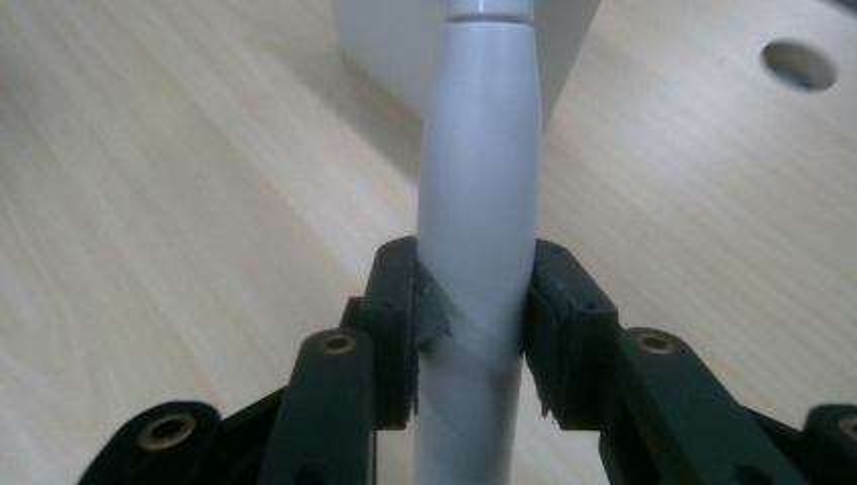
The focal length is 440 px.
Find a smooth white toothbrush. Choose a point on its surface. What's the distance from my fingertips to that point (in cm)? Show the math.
Where the fingertips would meet: at (462, 268), depth ~ 11.2 cm
Smooth white toothbrush: at (478, 203), depth ~ 8.0 cm
Forward = object depth - fingertip depth = 8.0 - 11.2 = -3.2 cm
Right of the fingertips ~ 0.0 cm
Down from the fingertips ~ -1.4 cm
Distance = sqrt(forward**2 + right**2 + down**2) = sqrt((-3.2)**2 + 0.0**2 + (-1.4)**2) = 3.5 cm
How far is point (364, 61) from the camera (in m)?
0.273
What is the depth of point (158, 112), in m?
0.261
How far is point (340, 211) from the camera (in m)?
0.236
